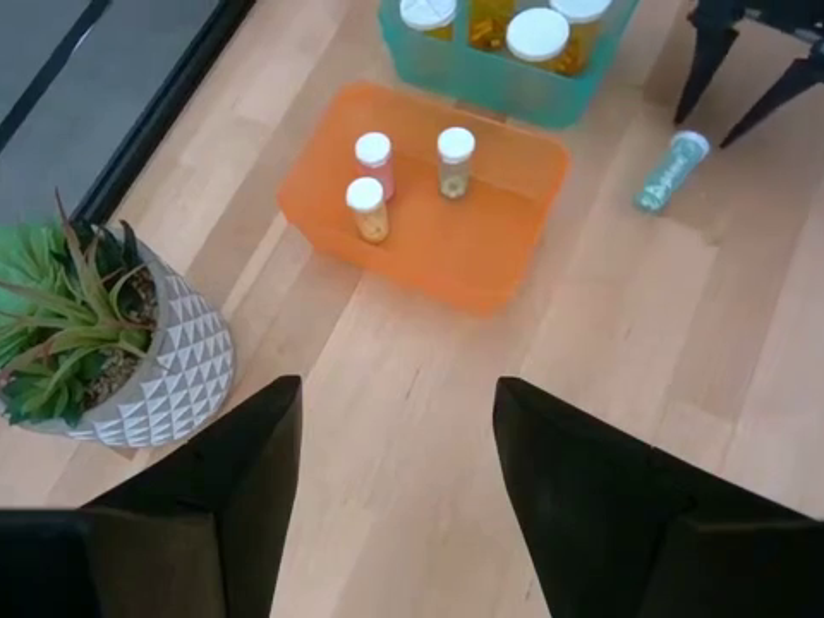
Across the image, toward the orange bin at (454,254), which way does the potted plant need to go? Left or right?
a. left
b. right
b.
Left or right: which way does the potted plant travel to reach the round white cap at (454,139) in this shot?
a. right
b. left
a.
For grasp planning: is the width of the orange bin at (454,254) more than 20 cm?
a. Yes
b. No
b.
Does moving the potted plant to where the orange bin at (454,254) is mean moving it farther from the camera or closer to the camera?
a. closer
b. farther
b.
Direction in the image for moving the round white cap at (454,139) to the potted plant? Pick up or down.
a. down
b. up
a.
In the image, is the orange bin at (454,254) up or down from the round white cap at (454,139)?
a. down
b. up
a.
